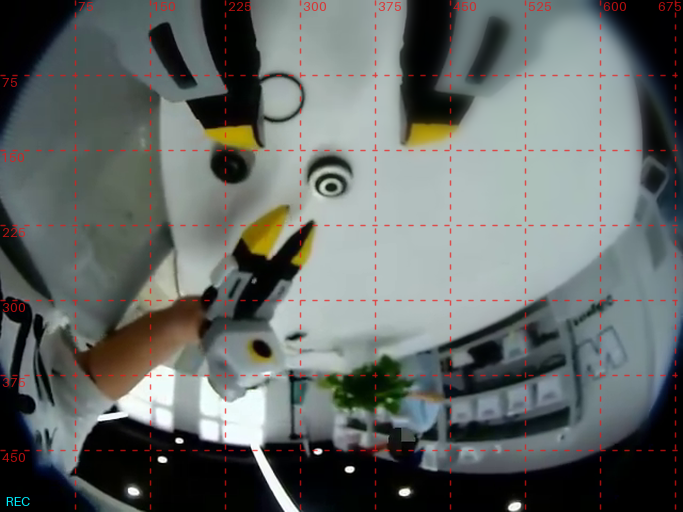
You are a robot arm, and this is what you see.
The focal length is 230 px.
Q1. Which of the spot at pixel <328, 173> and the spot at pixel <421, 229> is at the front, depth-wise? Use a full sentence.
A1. Depth-wise, of the spot at pixel <328, 173> and the spot at pixel <421, 229>, the nearer is the spot at pixel <328, 173>.

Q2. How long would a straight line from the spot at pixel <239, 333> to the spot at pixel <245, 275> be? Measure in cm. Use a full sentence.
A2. The spot at pixel <239, 333> and the spot at pixel <245, 275> are 5.9 centimeters apart.

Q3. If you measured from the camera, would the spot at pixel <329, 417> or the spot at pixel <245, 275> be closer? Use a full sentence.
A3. In this photo, of the spot at pixel <329, 417> and the spot at pixel <245, 275>, the one closer to the camera is the spot at pixel <245, 275>.

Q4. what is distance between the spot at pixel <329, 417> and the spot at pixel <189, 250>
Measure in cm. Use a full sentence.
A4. The straight-line distance between the spot at pixel <329, 417> and the spot at pixel <189, 250> is 528.7 centimeters.

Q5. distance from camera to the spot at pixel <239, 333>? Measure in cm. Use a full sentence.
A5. Looking through the camera, the spot at pixel <239, 333> is about 19.7 centimeters away.

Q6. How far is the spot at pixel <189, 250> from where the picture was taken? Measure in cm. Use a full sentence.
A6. Along the camera's viewing axis, the spot at pixel <189, 250> is 30.7 centimeters out.

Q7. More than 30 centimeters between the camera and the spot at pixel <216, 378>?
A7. no

